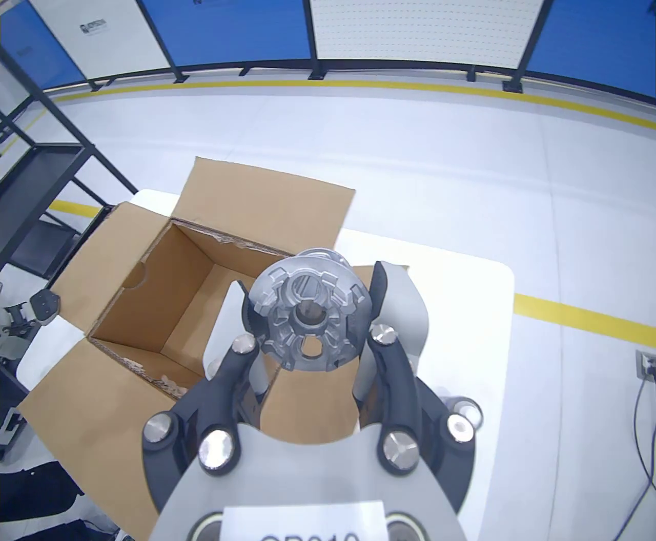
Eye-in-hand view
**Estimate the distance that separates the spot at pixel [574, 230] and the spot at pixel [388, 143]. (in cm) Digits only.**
110.8

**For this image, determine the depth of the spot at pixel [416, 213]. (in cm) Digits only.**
129.0

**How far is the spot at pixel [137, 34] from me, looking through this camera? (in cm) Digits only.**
198.3

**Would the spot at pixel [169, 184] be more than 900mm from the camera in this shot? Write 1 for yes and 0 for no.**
1

